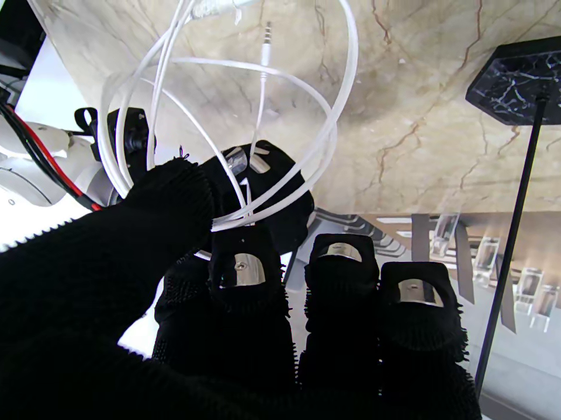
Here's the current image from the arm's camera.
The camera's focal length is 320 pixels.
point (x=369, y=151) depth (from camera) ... 456 mm.
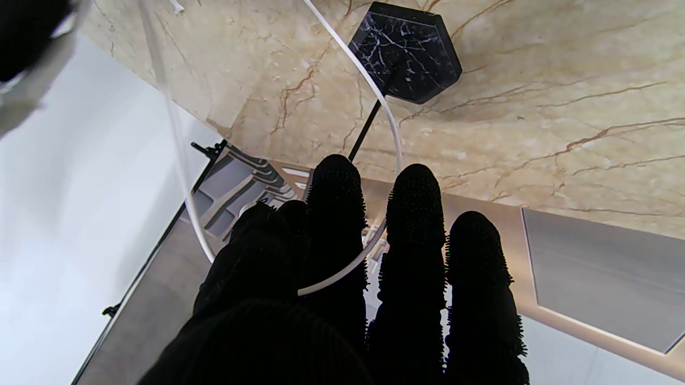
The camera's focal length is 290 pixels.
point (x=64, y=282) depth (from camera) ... 1324 mm.
